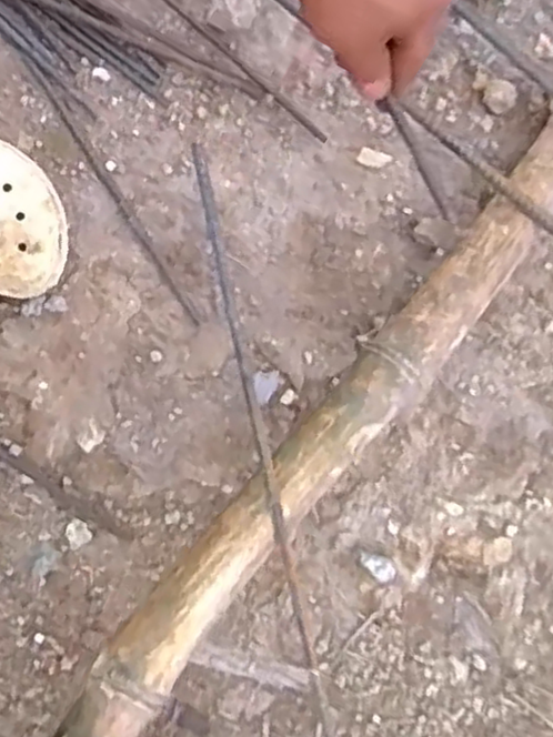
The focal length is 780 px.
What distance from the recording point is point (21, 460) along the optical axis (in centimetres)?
61.6

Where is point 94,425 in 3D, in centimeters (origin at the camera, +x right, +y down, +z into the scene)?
(-14.9, 4.6, 62.3)

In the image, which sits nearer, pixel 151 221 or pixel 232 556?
pixel 232 556

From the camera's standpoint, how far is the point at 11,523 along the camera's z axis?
62.2 cm

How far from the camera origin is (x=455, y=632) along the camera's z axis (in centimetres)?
70.6

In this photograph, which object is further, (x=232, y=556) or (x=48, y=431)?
(x=48, y=431)

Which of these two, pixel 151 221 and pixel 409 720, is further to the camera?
pixel 409 720

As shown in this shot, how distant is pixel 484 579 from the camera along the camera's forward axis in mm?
709

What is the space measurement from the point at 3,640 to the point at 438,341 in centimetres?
41.5

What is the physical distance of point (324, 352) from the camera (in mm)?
656

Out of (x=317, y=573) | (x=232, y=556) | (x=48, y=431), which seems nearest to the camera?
(x=232, y=556)

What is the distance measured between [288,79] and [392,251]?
0.570 ft

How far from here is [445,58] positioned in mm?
696

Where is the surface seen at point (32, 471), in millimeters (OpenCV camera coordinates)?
(-201, 84, 620)

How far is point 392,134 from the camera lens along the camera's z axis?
68.7 cm

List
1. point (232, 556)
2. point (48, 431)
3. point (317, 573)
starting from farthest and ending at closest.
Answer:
point (317, 573) > point (48, 431) > point (232, 556)

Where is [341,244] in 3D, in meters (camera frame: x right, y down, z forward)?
(0.053, -0.106, 0.671)

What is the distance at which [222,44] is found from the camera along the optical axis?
2.089 ft

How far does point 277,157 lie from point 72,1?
209 mm

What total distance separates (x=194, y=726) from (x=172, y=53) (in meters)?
0.55

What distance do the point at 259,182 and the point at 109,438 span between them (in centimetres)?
24.8

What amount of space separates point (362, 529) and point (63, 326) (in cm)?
30.3

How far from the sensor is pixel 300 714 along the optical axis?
67.0cm
